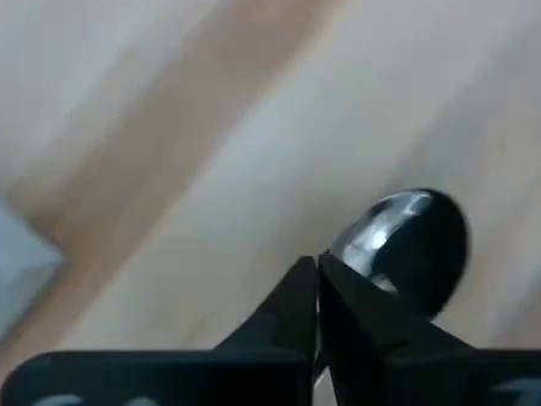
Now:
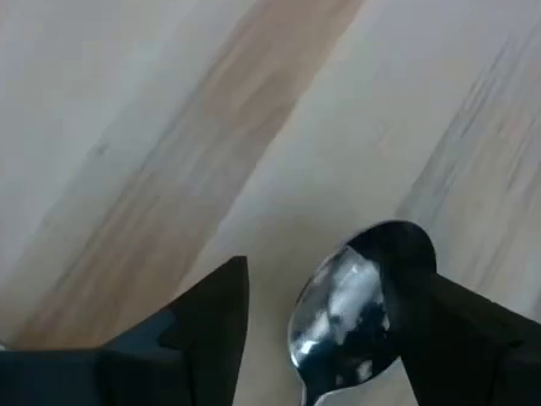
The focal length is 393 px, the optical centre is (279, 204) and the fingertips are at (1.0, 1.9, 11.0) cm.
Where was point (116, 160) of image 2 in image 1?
[145, 58]
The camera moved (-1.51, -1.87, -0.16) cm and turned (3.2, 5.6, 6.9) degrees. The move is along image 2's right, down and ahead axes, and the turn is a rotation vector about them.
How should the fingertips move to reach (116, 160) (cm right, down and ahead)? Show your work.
In image 1: (145, 58)
Lens distortion: small
Without the rotation = (145, 58) rotated by (-3.2, -5.6, -6.9) degrees = (88, 97)
Parallax in y = 97 − 160 = -63 px
Pixels from centre = 97 − 204 = -107 px
Depth = (focal length × move down − pixels from centre × move ahead) / parallax = (393 × (-1.87) − (-107) × (-0.16)) / (-63) = (-734.91 − 17.12) / (-63) = -752.03 / (-63) = 11.9 cm
Right of the camera = (x − centre x) × depth / focal length = (116 − 279) × 11.9 / 393 = -4.9 cm
Down from the camera = (y − centre y) × depth / focal length = (160 − 204) × 11.9 / 393 = -1.3 cm
From the fingertips = (right, down, depth) − fingertips = (-4.9, -1.3, 11.9) − (1.0, 1.9, 11.0) = (-5.9, -3.2, 0.9) cm
Would the fingertips close on that exact spot? no
